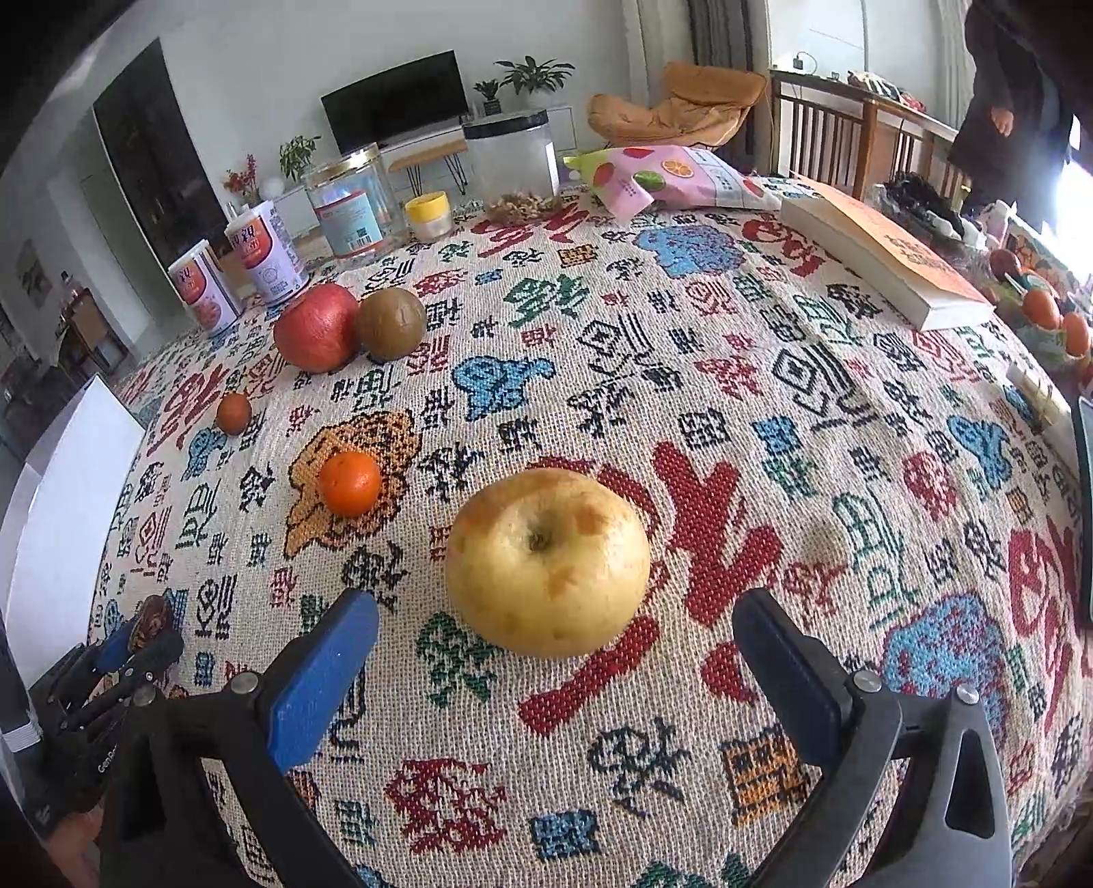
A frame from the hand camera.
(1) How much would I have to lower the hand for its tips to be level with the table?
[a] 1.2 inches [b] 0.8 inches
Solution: [a]
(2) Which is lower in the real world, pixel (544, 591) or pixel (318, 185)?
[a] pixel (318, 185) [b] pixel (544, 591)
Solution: [b]
